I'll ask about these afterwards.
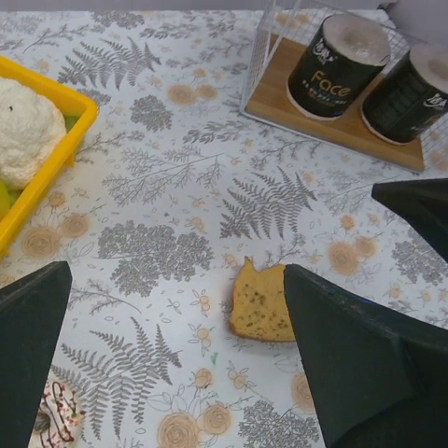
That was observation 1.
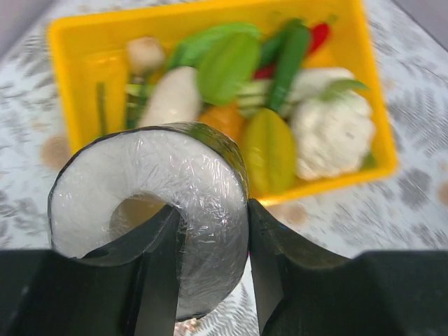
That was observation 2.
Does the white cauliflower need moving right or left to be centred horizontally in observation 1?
right
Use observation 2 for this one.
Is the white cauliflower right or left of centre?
right
